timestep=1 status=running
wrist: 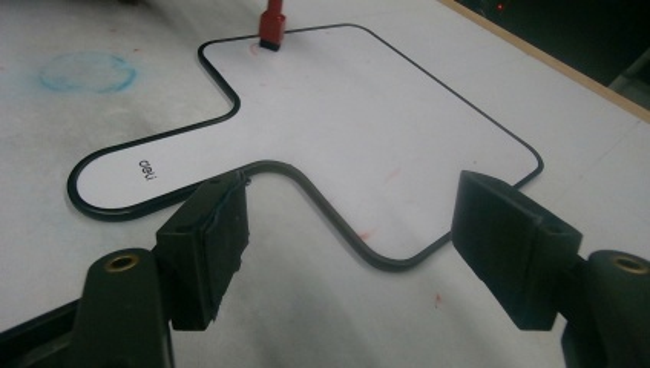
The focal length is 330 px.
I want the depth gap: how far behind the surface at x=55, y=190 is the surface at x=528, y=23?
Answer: 134.0 centimeters
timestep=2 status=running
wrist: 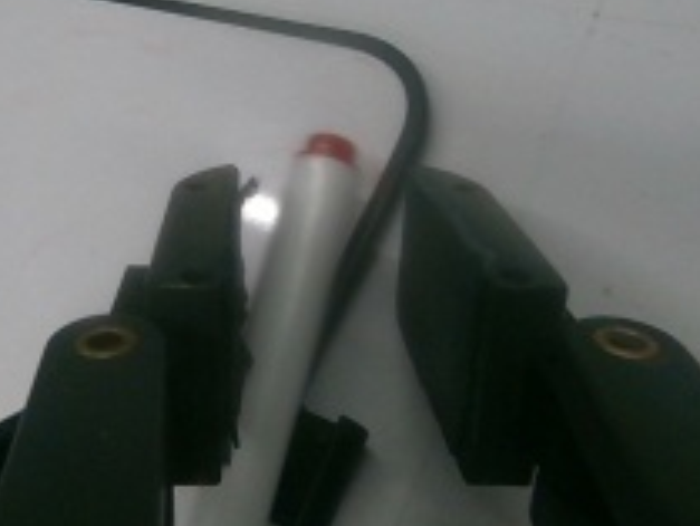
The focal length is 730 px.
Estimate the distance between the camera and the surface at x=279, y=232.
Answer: 10.9 centimeters
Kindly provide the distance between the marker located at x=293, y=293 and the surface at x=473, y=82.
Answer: 5.3 centimeters
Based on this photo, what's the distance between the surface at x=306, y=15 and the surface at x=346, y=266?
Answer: 5.9 centimeters
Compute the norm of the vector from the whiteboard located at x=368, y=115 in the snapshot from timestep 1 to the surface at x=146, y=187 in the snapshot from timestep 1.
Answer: 13.5 centimeters
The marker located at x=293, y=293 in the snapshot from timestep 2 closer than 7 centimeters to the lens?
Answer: no
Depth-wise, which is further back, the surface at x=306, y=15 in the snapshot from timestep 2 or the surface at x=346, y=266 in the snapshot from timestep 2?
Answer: the surface at x=306, y=15 in the snapshot from timestep 2
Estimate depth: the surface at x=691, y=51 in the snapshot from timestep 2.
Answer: 12.3 centimeters
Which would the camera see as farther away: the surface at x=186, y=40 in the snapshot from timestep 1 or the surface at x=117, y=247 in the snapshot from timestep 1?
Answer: the surface at x=186, y=40 in the snapshot from timestep 1
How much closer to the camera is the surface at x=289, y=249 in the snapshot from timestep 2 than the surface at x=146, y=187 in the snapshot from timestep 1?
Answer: 3.6 centimeters
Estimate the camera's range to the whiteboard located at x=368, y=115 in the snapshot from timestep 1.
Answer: 21.5 centimeters
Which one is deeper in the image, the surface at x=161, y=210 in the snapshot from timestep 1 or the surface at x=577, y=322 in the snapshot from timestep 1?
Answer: the surface at x=161, y=210 in the snapshot from timestep 1
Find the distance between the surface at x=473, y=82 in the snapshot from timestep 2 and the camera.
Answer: 12.9 centimeters
